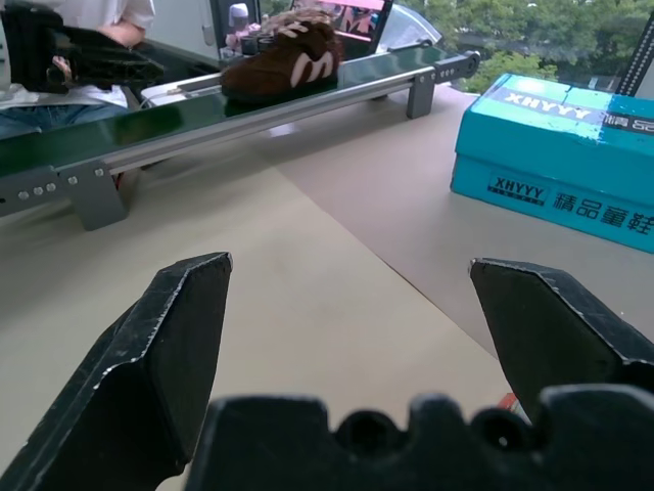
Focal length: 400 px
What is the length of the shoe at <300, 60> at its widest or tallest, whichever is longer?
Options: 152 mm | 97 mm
152 mm

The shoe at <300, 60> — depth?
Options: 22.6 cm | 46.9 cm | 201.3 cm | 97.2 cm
46.9 cm

